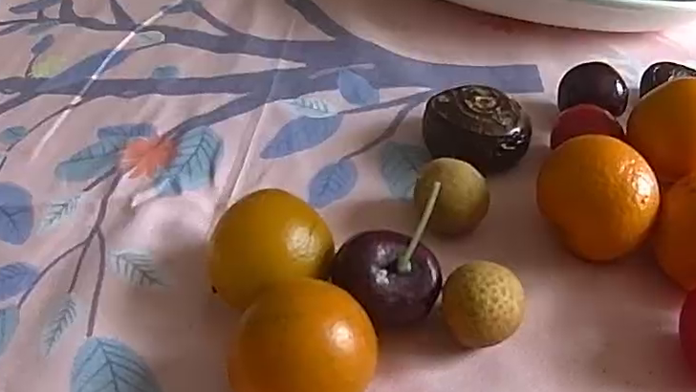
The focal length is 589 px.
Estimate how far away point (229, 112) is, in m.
0.237
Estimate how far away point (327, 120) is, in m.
0.234
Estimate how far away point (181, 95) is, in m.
0.247
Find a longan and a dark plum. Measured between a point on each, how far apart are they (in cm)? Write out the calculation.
Longan: at (482, 305), depth ≈ 15.4 cm
Dark plum: at (388, 279), depth ≈ 15.7 cm
Offset in the image plane ≈ 2.6 cm
Depth offset = 15.7 − 15.4 = 0.3 cm
Distance = √(offset in the image plane² + depth offset²) = √(2.6² + 0.3²) = 2.6 cm
